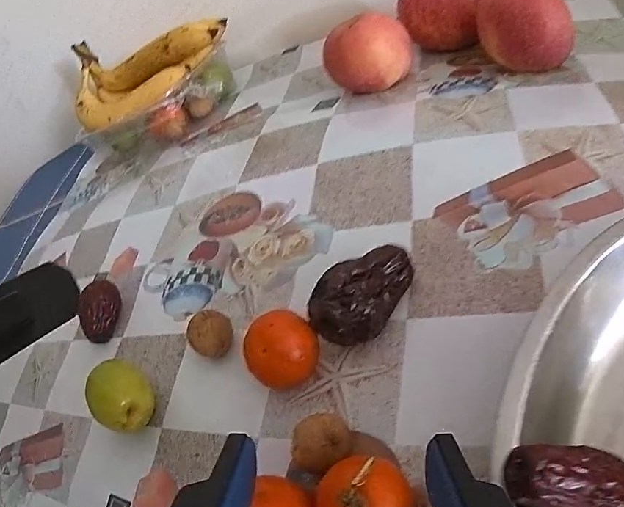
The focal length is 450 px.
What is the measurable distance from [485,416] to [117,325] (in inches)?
10.11

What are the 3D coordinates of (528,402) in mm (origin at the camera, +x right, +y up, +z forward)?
(73, -48, 133)

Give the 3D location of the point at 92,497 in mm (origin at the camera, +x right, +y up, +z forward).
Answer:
(-135, -139, 217)

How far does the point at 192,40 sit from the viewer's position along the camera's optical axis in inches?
16.07

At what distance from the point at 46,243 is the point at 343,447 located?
445 millimetres

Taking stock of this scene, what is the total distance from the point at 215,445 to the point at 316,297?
9.2 cm

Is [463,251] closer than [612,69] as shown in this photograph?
Yes

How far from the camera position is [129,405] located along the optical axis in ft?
0.711

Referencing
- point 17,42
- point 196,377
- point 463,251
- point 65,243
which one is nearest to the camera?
point 463,251

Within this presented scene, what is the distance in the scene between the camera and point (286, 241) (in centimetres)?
27.9

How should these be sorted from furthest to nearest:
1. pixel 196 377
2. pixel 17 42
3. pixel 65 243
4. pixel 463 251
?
1. pixel 17 42
2. pixel 65 243
3. pixel 196 377
4. pixel 463 251

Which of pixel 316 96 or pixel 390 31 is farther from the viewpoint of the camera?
pixel 316 96

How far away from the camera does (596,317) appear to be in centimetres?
15.3

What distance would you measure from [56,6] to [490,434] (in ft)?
2.236

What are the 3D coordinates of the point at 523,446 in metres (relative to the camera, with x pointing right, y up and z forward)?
(0.063, -0.056, 0.114)

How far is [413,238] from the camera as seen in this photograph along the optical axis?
239 millimetres

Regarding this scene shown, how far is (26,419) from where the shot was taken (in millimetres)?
290

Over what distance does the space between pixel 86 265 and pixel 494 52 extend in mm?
388

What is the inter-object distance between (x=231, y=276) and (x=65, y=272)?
160mm

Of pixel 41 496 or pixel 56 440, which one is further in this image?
pixel 56 440

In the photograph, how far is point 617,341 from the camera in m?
0.153

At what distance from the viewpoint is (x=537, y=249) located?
0.202 meters

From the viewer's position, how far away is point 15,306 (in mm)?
99
